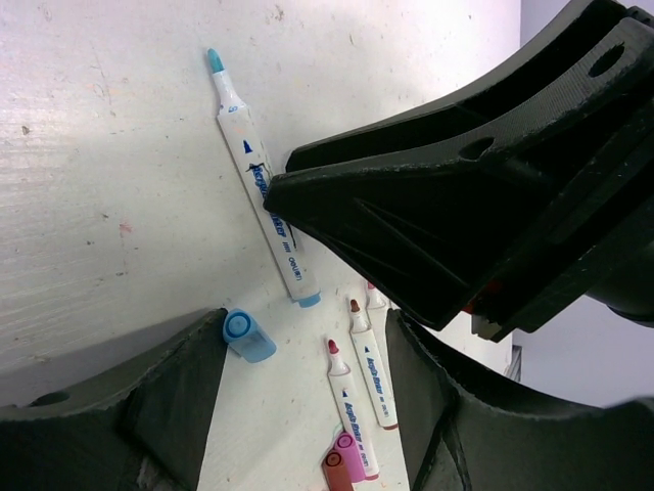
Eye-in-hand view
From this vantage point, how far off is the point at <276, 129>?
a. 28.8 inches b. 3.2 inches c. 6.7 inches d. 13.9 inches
c. 6.7 inches
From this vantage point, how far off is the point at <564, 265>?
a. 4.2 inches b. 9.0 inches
a. 4.2 inches
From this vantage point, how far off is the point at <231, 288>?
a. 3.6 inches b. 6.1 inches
b. 6.1 inches
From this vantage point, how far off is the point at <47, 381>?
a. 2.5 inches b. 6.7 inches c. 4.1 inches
c. 4.1 inches
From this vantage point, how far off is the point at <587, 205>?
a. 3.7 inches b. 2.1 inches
a. 3.7 inches
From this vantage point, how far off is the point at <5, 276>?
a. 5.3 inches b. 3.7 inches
b. 3.7 inches
